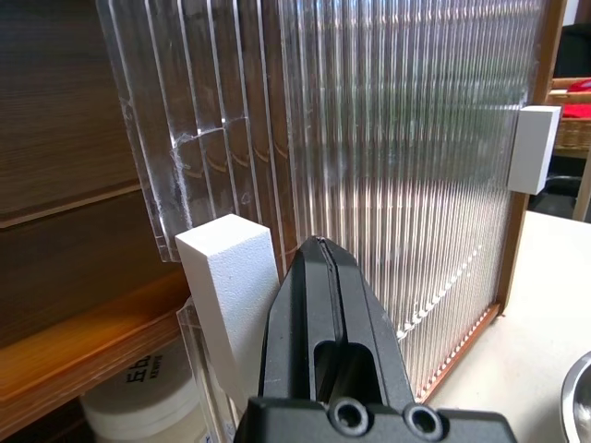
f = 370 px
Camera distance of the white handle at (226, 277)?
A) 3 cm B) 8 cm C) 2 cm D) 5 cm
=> B)
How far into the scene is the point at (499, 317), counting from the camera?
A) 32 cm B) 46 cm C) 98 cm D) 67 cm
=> A)
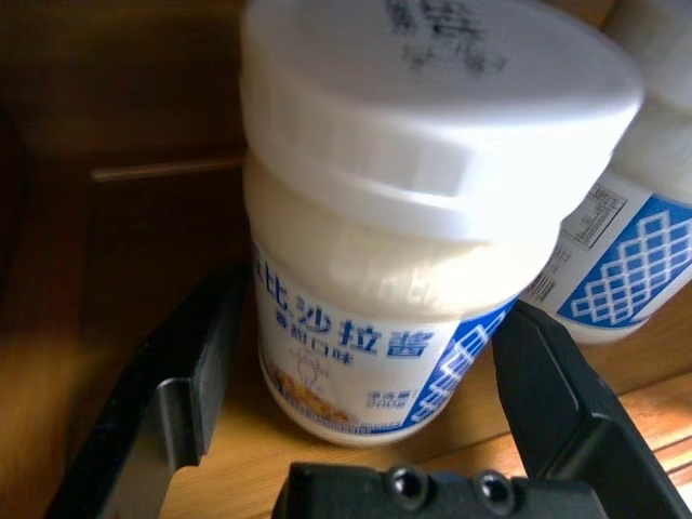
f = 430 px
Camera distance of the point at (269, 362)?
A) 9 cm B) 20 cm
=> A)
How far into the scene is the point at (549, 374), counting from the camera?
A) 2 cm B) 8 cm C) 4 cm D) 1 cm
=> B)
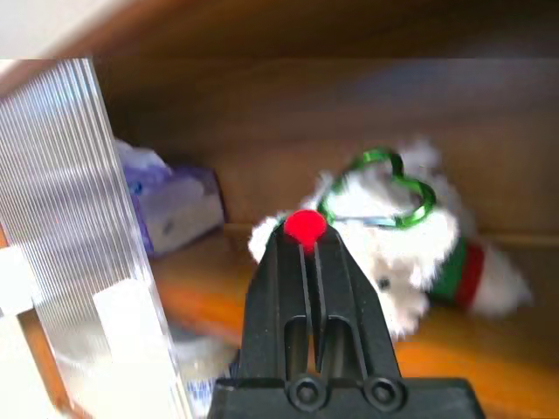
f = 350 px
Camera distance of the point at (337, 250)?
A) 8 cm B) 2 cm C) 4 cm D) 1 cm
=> A)
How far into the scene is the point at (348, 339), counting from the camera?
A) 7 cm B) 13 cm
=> A)
